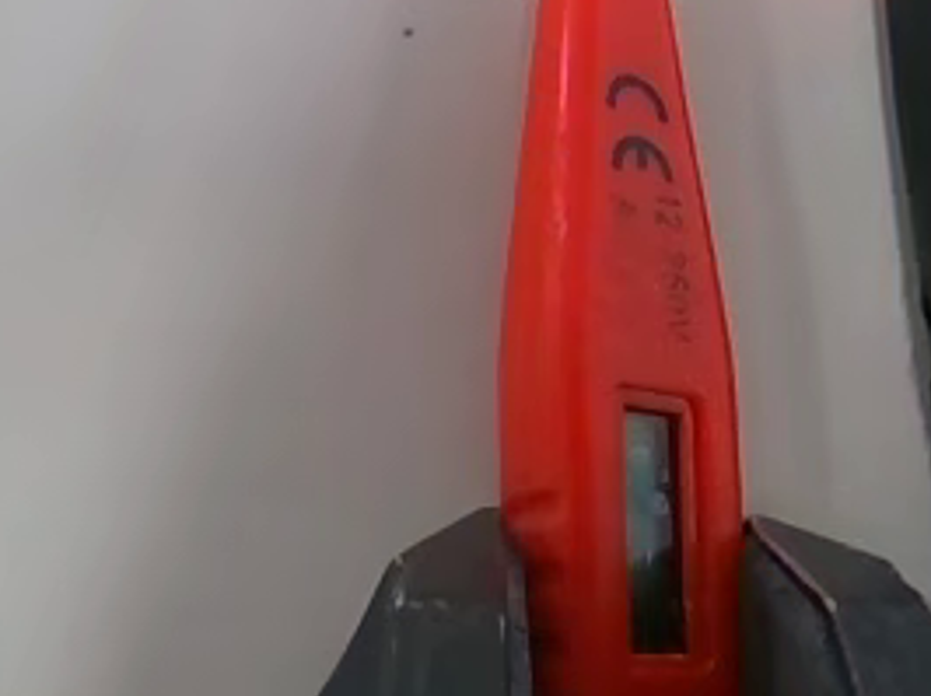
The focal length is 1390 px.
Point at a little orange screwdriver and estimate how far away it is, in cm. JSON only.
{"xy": [621, 431], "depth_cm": 9.3}
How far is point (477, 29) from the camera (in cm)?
10.9
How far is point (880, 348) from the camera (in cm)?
11.2
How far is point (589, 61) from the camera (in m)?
0.098
